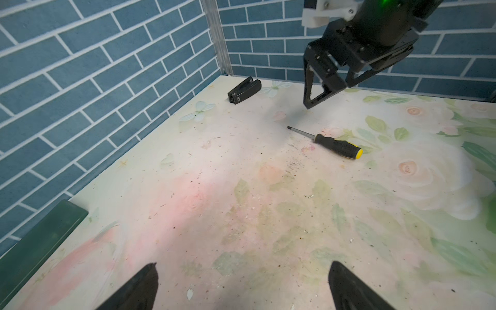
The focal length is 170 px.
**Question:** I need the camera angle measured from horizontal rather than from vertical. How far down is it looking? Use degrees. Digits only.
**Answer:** 45

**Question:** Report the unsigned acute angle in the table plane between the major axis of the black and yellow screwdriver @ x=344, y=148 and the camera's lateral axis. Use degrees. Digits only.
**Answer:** 40

